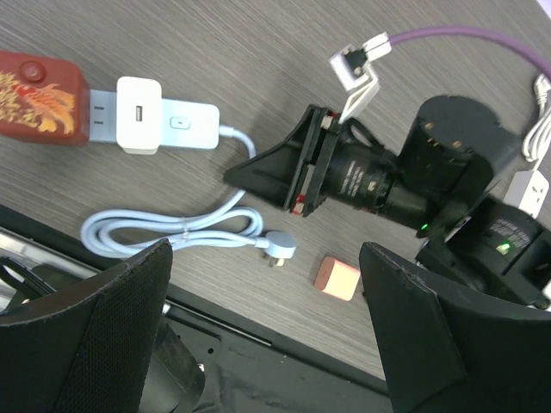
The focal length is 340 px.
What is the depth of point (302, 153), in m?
0.30
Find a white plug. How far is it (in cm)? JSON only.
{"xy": [139, 95], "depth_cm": 26.3}
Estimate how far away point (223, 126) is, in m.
0.35
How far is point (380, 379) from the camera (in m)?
0.47
